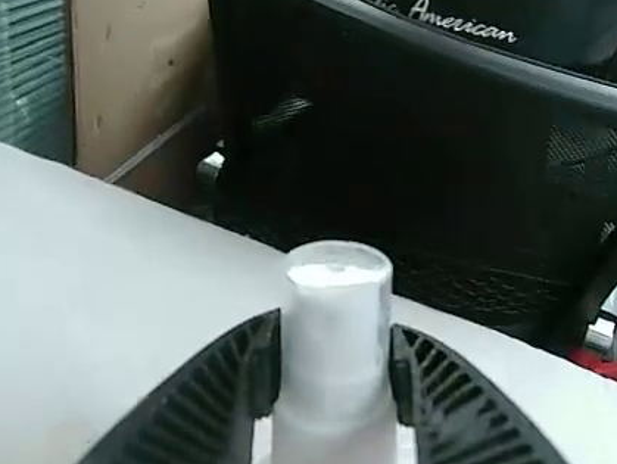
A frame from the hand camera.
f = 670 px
Let me know the depth of the surface at (471, 143). Answer in a sentence. -> The surface at (471, 143) appears at a camera distance of 56.4 cm.
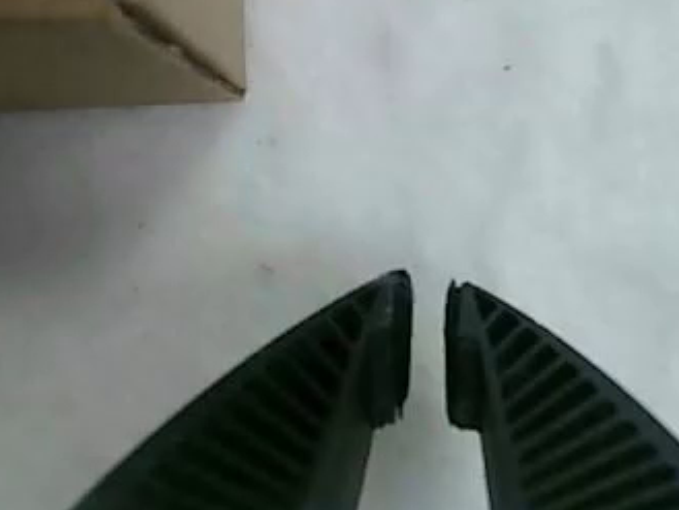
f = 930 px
Let me know the depth of the surface at (368, 13). Answer in a sentence. -> The surface at (368, 13) appears at a camera distance of 18.3 cm.
